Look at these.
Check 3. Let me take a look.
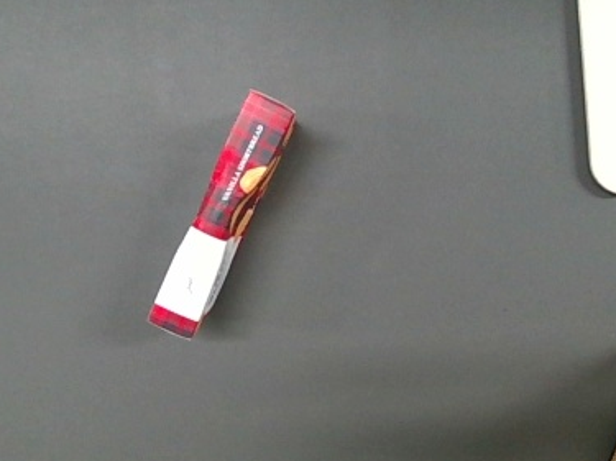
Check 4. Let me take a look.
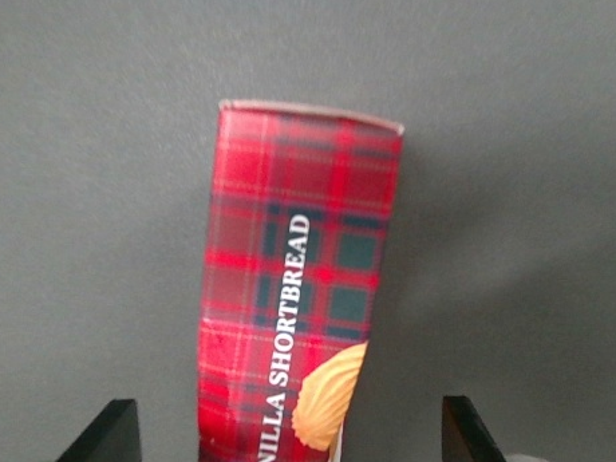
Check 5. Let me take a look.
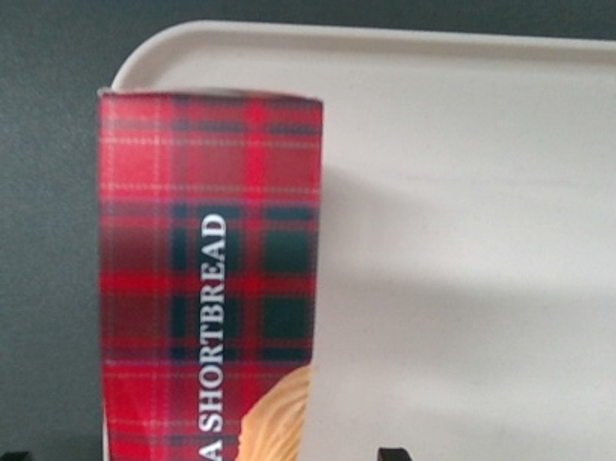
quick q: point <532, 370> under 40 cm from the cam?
yes
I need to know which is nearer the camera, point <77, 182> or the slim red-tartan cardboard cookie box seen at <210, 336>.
Closer: the slim red-tartan cardboard cookie box seen at <210, 336>
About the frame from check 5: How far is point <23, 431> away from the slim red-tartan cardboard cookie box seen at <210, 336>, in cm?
They're about 13 cm apart.
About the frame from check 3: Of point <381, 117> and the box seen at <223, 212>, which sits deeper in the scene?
It's point <381, 117>.
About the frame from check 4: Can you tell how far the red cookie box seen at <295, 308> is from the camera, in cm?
The camera is 12 cm from the red cookie box seen at <295, 308>.
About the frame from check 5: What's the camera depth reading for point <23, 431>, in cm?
I'd say 19 cm.
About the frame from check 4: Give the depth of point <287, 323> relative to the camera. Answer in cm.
The camera is 12 cm from point <287, 323>.
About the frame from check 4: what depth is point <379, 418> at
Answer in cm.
Somewhere near 22 cm.
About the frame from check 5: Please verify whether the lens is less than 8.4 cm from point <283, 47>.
no
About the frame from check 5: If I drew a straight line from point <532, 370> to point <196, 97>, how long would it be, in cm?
Approximately 17 cm.
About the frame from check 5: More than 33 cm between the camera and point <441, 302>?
no
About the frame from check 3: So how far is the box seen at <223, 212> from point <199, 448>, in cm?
Somewhere around 27 cm.
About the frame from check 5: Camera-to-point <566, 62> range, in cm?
It's about 22 cm away.
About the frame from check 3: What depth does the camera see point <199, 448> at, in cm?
Its depth is about 64 cm.
